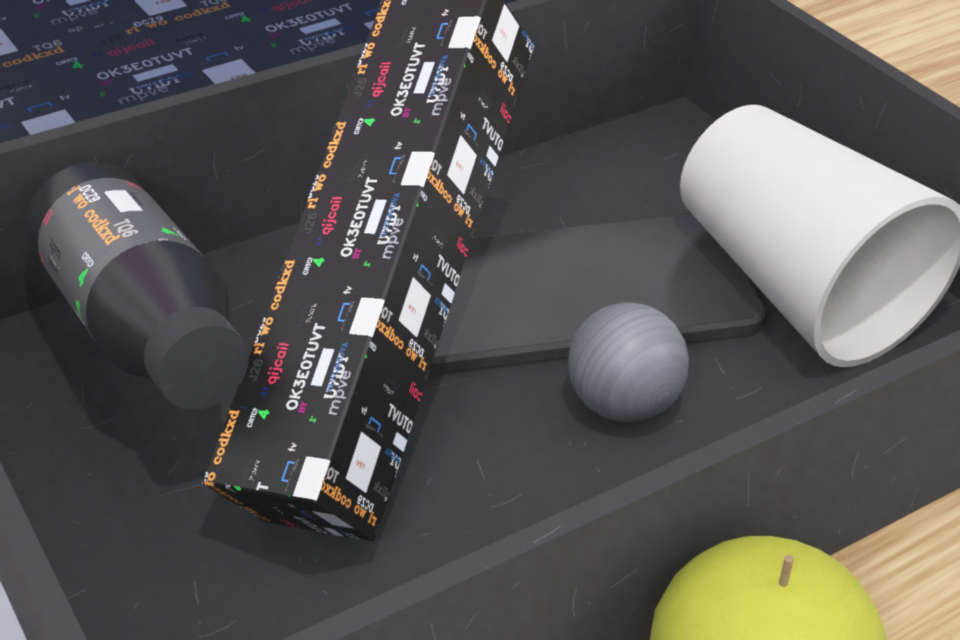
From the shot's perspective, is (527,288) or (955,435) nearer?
(955,435)

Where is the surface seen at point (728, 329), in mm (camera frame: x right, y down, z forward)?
(96, 4, 546)

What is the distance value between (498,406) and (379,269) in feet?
0.297

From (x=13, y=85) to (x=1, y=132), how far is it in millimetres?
147

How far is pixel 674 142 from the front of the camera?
656mm

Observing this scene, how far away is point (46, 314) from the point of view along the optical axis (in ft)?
1.818

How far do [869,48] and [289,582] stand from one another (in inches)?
17.50

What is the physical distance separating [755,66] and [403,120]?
0.221 m

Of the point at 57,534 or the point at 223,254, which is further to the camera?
the point at 223,254

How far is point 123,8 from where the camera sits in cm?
260.2

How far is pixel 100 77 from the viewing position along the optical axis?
241.3 cm

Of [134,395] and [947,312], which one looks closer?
[134,395]

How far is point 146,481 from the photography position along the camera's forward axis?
19.17 inches

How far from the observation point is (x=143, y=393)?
0.521 meters

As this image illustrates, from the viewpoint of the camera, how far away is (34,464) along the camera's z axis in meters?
0.492

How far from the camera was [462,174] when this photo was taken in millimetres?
482

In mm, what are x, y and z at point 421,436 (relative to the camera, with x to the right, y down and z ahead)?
(-21, 42, 506)
